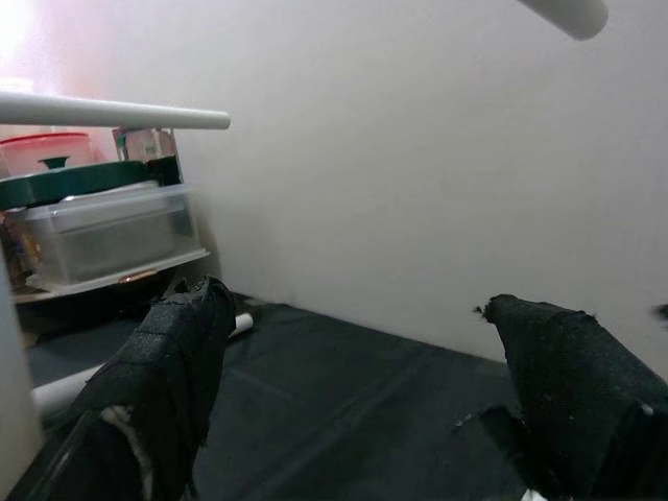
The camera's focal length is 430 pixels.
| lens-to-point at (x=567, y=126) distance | 46.9 centimetres |
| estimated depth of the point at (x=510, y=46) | 48.5 centimetres |
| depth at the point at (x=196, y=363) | 7.9 centimetres |
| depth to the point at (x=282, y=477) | 40.2 centimetres |
